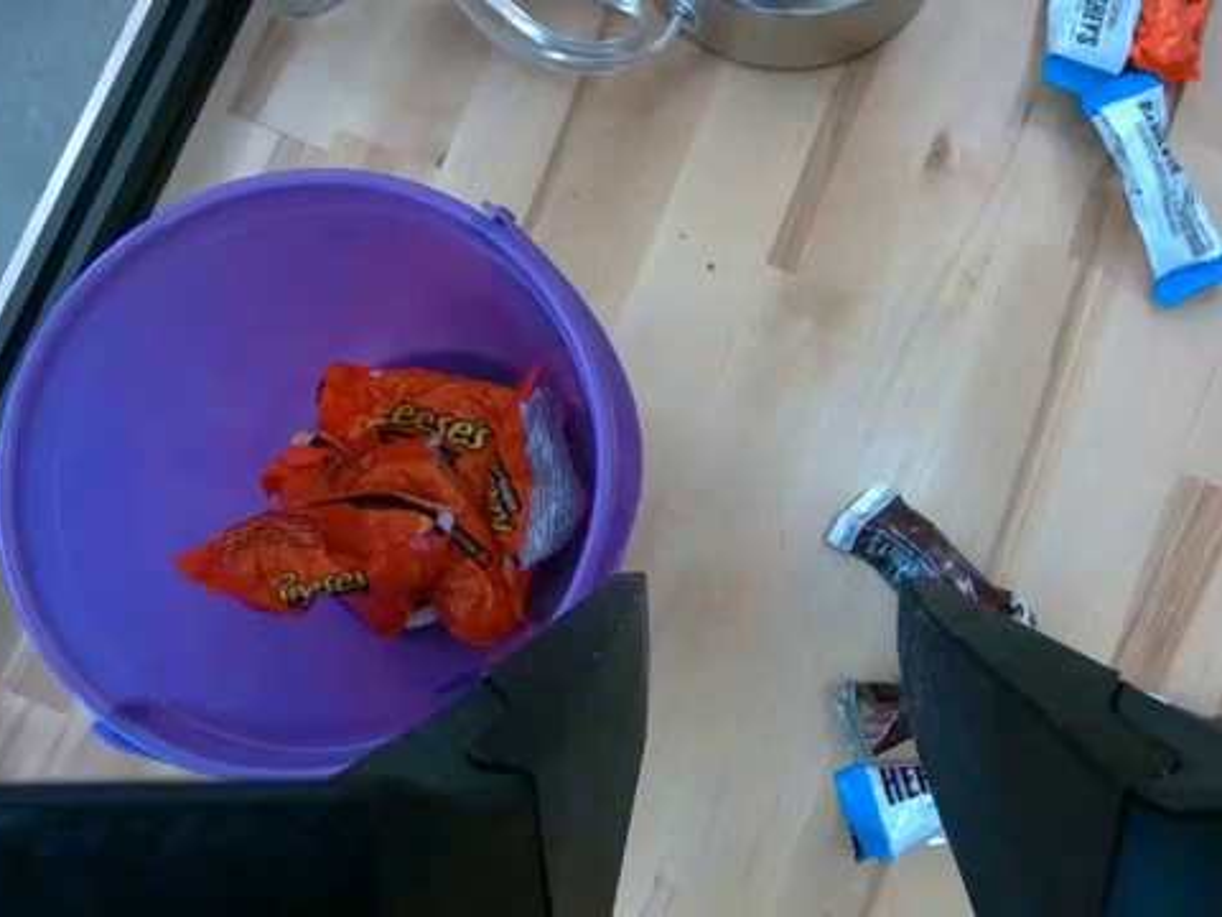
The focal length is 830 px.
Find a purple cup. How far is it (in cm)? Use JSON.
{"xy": [301, 271], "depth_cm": 23.5}
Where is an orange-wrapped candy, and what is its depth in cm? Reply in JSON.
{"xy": [1167, 49], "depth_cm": 31.4}
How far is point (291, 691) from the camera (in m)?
0.233
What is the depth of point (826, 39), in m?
0.312
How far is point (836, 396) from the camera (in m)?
0.315
